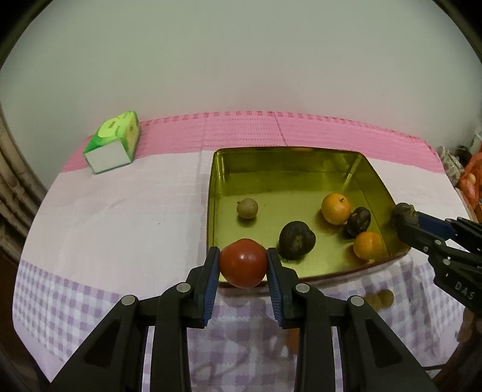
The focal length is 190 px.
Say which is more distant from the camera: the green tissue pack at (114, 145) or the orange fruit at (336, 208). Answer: The green tissue pack
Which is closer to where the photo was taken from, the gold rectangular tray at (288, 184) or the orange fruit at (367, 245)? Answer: The orange fruit
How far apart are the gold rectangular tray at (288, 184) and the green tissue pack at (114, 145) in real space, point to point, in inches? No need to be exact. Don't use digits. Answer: Twelve inches
